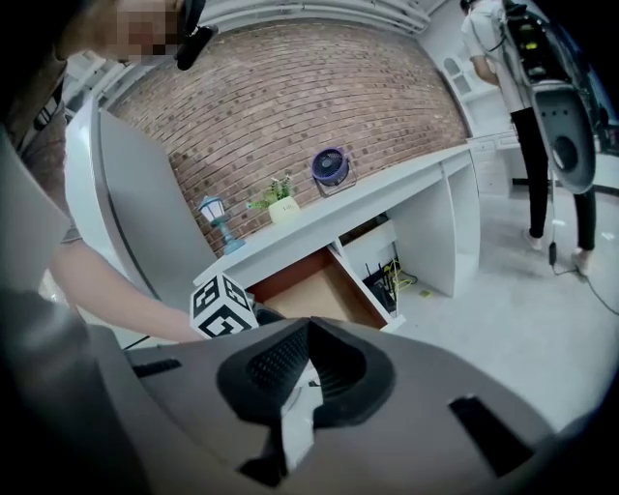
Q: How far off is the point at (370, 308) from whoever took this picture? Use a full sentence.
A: The point at (370, 308) sits 29.6 centimetres from the camera.
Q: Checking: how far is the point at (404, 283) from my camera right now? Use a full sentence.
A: The distance between the lens and the point at (404, 283) is 87.5 centimetres.
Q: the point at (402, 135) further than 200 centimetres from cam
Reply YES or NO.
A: NO
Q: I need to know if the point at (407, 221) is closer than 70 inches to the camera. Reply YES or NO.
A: YES
